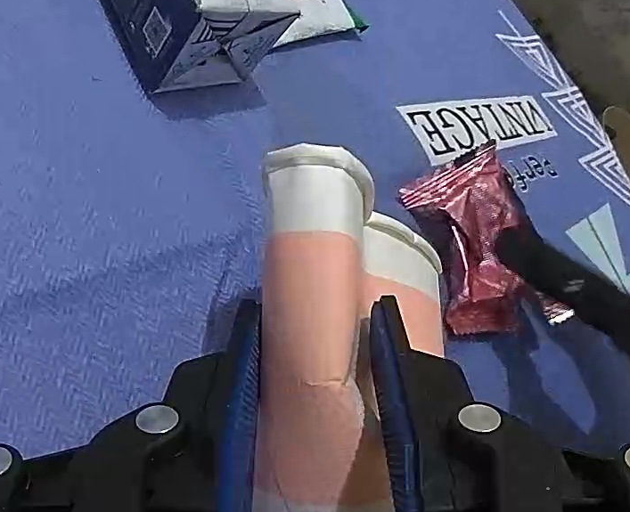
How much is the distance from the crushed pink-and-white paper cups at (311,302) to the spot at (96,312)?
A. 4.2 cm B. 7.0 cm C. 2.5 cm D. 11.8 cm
B. 7.0 cm
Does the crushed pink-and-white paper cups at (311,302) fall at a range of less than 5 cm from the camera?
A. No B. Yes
A. No
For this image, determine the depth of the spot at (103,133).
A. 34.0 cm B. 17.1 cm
B. 17.1 cm
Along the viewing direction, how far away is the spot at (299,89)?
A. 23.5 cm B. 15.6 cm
A. 23.5 cm
